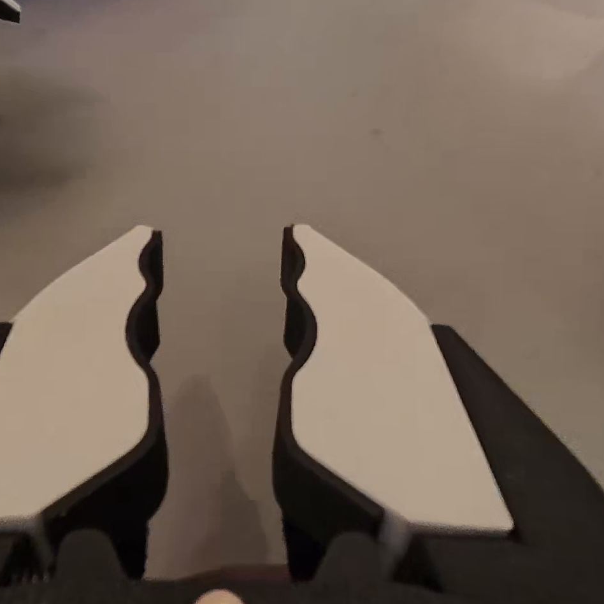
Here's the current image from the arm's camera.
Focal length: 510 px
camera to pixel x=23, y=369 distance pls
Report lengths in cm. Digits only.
7.8
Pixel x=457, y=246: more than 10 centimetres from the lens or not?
Yes
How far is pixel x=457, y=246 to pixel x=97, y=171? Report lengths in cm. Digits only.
18.3
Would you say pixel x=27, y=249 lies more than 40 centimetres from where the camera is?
No
